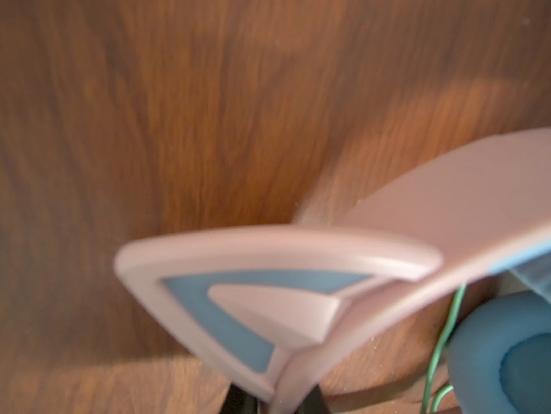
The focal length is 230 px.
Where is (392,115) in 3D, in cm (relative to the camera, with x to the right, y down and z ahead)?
(3.5, -2.6, 7.1)

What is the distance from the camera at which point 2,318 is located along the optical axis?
62 millimetres

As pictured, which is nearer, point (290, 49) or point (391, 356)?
point (290, 49)

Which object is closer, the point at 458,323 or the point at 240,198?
the point at 240,198

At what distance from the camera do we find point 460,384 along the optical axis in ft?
0.398

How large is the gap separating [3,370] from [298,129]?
10.9 cm

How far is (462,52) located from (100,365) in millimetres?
147

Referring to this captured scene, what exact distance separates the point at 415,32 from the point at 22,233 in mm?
111

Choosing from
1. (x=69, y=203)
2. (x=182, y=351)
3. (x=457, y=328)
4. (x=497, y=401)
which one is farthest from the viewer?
(x=457, y=328)

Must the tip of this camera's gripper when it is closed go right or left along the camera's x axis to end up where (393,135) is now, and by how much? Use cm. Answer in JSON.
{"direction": "right", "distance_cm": 3.9}

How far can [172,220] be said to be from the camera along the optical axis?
0.064 m

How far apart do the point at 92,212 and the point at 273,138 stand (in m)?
0.049

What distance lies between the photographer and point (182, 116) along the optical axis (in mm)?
56

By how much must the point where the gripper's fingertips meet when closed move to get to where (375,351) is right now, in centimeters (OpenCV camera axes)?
(5.4, 1.7, 2.8)

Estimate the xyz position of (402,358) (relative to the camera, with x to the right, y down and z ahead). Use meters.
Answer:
(0.072, 0.080, 0.130)

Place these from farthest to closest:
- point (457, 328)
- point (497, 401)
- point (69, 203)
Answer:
point (457, 328) → point (497, 401) → point (69, 203)

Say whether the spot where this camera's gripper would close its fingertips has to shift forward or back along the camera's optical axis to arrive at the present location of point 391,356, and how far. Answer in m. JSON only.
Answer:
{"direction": "forward", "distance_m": 0.033}

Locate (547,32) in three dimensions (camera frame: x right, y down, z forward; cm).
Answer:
(8.6, -5.1, 7.6)

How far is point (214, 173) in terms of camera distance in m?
0.062

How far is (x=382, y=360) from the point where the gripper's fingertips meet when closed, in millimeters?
73

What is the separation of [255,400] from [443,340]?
0.122m

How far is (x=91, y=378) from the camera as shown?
7.7 cm

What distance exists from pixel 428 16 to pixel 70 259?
0.371 feet

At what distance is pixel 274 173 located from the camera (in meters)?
0.067

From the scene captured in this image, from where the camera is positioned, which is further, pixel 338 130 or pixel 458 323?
pixel 458 323

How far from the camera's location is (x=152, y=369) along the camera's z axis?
3.25 inches

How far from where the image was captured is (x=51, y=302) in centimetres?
6.4
